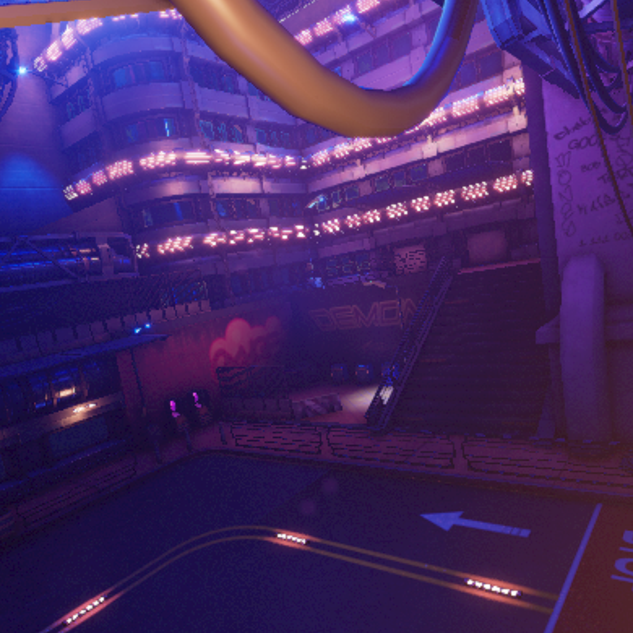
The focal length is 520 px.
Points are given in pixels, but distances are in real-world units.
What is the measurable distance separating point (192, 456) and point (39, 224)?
1858 cm

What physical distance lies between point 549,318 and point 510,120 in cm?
1429

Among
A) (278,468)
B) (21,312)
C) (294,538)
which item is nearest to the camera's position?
(294,538)

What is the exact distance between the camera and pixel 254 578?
12632mm

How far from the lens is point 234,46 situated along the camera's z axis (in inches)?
66.8

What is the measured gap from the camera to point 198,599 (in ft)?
39.4

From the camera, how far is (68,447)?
75.7ft

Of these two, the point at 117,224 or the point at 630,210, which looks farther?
the point at 117,224

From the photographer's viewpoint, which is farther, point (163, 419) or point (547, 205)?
point (163, 419)

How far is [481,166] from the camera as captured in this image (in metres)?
28.4

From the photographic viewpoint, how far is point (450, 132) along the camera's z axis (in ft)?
107

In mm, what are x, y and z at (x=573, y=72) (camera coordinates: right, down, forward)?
(3755, -3560, 8350)

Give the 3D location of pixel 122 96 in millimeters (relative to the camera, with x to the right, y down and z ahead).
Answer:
(-10834, -12031, 29164)

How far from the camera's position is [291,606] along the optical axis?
37.1 ft

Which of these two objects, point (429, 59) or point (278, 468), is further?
point (278, 468)

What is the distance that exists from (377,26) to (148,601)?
33819 mm

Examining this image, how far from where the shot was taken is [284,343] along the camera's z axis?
34899mm

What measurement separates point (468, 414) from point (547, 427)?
326 centimetres

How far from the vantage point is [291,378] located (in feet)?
108

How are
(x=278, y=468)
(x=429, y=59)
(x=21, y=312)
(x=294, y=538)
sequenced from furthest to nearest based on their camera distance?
(x=21, y=312), (x=278, y=468), (x=294, y=538), (x=429, y=59)

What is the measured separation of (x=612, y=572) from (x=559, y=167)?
11997 millimetres

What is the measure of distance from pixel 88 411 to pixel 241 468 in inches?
324

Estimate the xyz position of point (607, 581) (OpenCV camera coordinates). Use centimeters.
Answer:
(603, 557, 1085)
